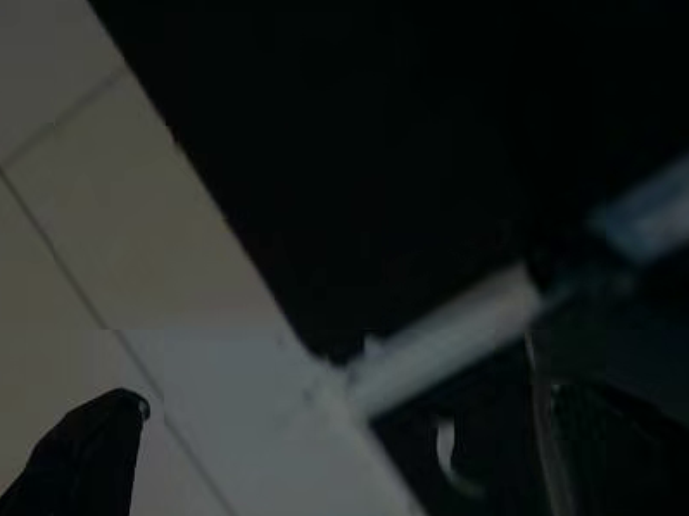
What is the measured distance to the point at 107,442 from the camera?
3.49 inches

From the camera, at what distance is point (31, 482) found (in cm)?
7.5

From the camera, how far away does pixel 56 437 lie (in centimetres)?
8.4

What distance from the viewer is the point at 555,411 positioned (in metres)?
0.113

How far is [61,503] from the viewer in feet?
0.241

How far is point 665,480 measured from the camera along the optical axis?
84 millimetres

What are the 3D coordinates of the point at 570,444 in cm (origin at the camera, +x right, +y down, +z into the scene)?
(3.3, 2.7, 10.5)

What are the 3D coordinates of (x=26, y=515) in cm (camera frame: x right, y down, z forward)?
(-3.4, 2.8, 7.1)

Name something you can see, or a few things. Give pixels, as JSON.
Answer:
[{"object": "black carpet", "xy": [413, 80]}]

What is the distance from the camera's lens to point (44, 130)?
0.762 meters

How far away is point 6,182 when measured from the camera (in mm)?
770
